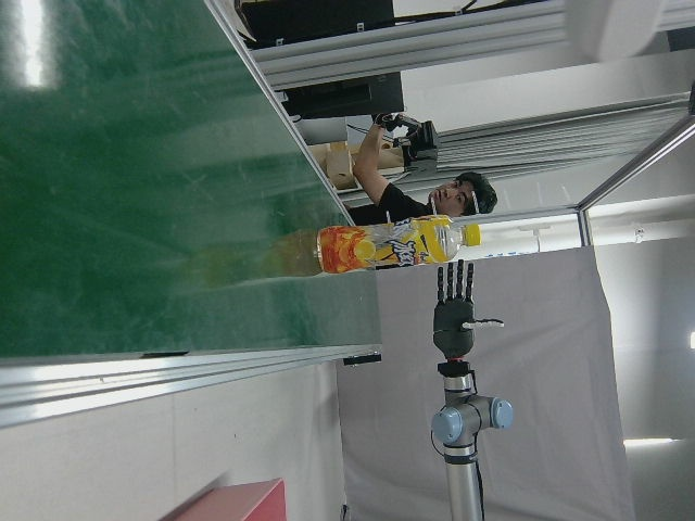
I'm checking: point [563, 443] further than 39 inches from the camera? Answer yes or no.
yes
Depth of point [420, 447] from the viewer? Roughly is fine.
172 centimeters
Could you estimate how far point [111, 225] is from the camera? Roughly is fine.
21 centimeters
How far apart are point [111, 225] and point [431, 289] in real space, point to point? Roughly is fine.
163 centimeters
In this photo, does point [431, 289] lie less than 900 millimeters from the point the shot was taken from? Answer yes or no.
no
